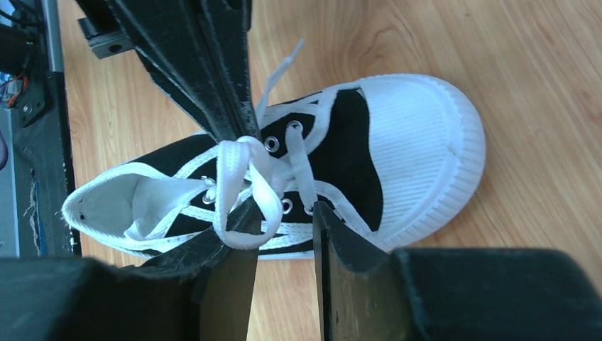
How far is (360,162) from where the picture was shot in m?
0.154

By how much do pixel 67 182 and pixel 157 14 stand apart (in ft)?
1.183

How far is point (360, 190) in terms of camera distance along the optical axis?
15.3cm

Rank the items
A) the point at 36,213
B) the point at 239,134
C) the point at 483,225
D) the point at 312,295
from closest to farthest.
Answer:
the point at 239,134, the point at 483,225, the point at 312,295, the point at 36,213

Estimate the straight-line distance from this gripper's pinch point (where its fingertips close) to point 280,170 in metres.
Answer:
0.025

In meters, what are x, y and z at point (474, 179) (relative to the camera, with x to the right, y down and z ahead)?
(0.082, 0.005, 0.141)

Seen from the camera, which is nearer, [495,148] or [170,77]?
[170,77]

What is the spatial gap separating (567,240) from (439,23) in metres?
0.132

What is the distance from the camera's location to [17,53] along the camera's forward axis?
0.398 metres

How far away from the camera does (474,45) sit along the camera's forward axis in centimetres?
16.9

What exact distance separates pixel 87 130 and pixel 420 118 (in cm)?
36.9

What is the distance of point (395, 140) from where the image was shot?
14.5cm

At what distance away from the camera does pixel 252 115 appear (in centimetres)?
12.9

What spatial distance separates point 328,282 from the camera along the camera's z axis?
81 millimetres

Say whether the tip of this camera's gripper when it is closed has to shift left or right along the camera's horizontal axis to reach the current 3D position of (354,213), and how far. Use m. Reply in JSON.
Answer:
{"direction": "right", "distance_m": 0.034}

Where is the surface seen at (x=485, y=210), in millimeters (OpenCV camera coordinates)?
(99, 22, 159)

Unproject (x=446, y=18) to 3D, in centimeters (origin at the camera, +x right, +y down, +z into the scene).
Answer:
(8.7, -8.8, 17.7)

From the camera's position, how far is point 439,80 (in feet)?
0.472

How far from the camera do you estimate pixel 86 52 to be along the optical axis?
1.209 feet

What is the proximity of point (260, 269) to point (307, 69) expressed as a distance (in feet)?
0.489

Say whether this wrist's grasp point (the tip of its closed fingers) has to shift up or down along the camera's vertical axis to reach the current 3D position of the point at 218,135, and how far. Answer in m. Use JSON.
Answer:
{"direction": "up", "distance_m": 0.032}

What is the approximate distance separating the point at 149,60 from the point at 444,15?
0.541 feet

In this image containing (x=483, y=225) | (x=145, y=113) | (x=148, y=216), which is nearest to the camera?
(x=483, y=225)

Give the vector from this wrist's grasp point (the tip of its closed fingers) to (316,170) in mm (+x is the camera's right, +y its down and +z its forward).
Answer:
(16, -17, 14)

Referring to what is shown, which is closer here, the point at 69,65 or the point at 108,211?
the point at 108,211

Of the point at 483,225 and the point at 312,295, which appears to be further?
the point at 312,295

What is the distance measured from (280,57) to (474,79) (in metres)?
0.132
